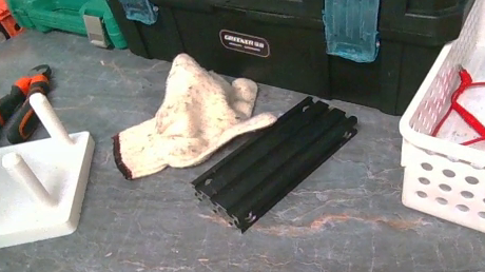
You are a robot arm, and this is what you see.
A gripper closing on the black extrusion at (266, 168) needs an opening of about 5.8 cm.
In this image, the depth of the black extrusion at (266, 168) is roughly 33.5 cm.
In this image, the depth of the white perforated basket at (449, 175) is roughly 26.7 cm.
